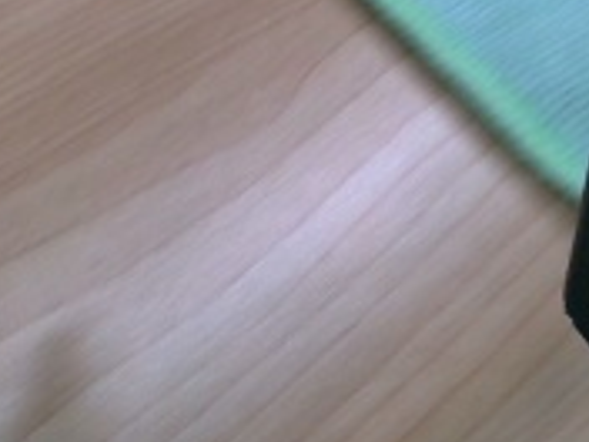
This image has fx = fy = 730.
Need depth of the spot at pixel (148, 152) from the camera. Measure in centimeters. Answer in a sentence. The spot at pixel (148, 152) appears at a camera distance of 14.1cm.
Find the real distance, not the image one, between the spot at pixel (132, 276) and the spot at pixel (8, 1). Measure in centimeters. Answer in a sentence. The vector from the spot at pixel (132, 276) to the spot at pixel (8, 1) has a length of 7.0cm.
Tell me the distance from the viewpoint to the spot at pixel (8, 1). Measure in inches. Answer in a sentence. In camera coordinates, the spot at pixel (8, 1) has a depth of 6.0in.
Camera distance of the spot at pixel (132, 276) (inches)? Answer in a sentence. The spot at pixel (132, 276) lies at roughly 5.2in from the camera.
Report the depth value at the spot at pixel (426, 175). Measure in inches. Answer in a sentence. Looking through the camera, the spot at pixel (426, 175) is about 5.7in away.
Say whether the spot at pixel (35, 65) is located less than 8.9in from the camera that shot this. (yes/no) Yes
